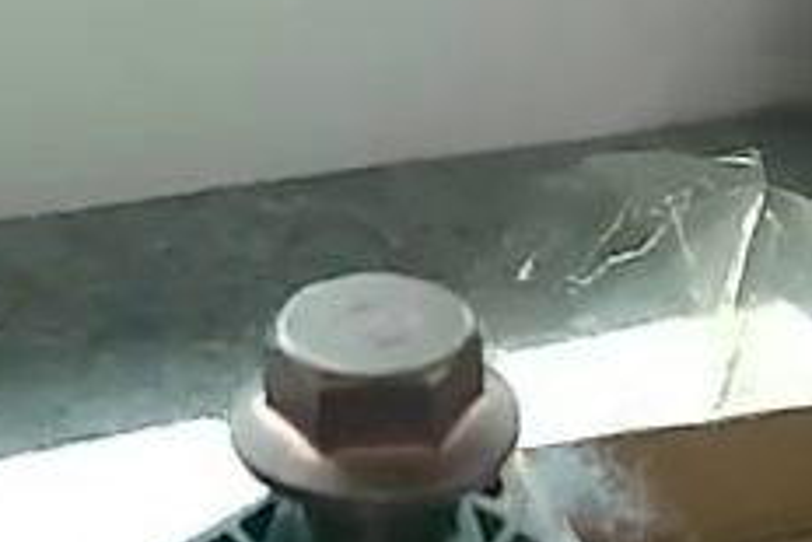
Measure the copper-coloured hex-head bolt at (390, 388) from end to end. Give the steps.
Actual span ≈ 1.9 cm
Edge pixels: (257, 388), (505, 388)
Span in pixels = 505 - 257 = 248 px
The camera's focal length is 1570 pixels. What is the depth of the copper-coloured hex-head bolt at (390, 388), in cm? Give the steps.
Distance = focal length × actual span / span in pixels = 1570 × 1.9 / 248 = 12.0 cm
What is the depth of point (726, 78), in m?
0.665
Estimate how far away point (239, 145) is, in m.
0.559
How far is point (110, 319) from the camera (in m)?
0.499
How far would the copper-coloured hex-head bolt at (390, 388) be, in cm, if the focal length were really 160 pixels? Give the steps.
Distance = focal length × actual span / span in pixels = 160 × 1.9 / 248 = 1.2 cm
